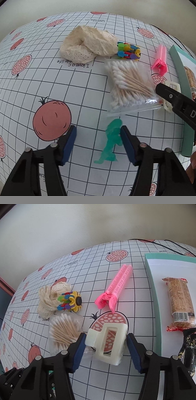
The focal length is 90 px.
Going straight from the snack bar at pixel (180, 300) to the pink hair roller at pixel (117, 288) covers 0.102 m.
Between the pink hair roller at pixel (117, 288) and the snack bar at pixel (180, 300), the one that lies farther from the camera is the pink hair roller.
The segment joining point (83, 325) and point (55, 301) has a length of 0.077 m.
